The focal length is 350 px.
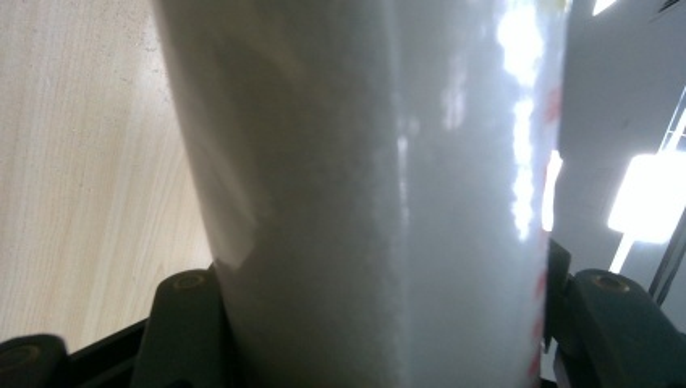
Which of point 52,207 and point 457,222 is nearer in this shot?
point 457,222

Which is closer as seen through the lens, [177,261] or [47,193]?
[47,193]

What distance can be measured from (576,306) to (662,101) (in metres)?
1.917

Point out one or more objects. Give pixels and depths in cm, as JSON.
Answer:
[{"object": "bag", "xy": [364, 194], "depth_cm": 5.1}]

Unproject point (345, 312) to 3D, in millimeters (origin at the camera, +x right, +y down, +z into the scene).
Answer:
(0, 19, 56)

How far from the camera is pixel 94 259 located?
212mm

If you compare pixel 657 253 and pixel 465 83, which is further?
pixel 657 253

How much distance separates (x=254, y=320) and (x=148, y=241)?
0.235 meters

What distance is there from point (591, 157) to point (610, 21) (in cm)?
57.7

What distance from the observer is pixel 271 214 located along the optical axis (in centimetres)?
5.3

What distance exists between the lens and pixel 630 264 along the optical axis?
143.7 centimetres

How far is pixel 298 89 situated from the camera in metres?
0.047

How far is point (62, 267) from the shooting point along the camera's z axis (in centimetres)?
19.1

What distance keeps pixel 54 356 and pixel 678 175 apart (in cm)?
186.0

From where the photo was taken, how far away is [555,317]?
2.91 inches

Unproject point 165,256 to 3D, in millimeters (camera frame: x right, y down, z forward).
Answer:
(-146, 52, 289)

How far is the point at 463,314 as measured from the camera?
5.9cm

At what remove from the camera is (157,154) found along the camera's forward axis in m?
0.238
